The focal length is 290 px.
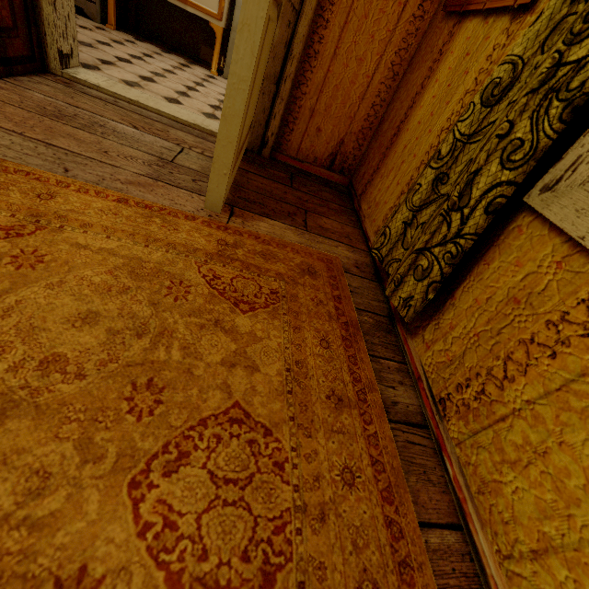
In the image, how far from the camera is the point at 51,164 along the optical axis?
3.74ft

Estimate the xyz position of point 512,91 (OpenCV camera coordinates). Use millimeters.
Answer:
(599, -558, 810)

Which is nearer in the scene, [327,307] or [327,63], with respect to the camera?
[327,307]

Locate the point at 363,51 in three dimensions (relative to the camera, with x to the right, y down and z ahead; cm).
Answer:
(41, -142, 172)

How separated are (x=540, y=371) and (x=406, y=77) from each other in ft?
6.01

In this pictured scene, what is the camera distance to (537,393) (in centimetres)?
65

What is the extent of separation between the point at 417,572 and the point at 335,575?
19 cm

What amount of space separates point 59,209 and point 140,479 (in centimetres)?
89

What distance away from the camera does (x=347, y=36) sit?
1.68m

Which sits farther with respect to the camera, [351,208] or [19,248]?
[351,208]

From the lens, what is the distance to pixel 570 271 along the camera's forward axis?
0.65m

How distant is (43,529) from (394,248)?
1197 millimetres

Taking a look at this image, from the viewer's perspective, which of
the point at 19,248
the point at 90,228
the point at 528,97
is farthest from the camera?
the point at 90,228

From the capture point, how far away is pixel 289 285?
1116 millimetres

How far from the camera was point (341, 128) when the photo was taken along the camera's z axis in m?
1.99

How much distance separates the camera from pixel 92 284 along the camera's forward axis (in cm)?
81

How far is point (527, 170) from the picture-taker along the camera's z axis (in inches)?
28.3

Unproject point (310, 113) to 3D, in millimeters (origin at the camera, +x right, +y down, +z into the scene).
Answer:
(106, -1187, 1934)

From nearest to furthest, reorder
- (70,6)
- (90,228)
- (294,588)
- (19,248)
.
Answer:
(294,588) < (19,248) < (90,228) < (70,6)

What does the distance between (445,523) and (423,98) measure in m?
1.74

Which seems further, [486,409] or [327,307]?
[327,307]

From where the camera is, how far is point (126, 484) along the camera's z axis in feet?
1.76

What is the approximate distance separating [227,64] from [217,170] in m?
3.08
